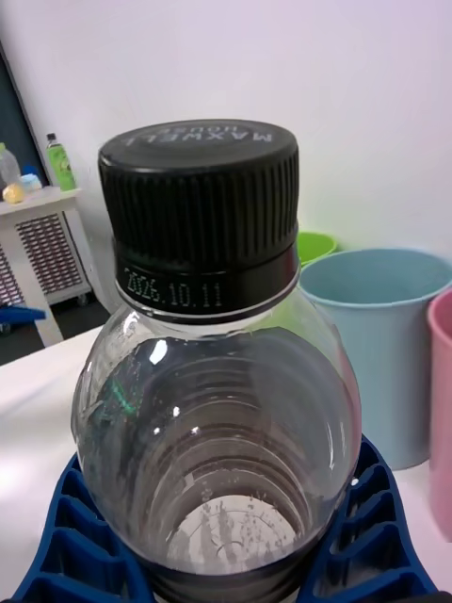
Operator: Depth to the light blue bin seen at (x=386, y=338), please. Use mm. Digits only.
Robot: 353
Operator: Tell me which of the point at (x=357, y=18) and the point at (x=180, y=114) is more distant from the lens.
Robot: point at (x=180, y=114)
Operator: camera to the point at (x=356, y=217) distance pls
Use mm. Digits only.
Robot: 508
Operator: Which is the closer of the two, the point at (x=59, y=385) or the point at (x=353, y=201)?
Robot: point at (x=353, y=201)
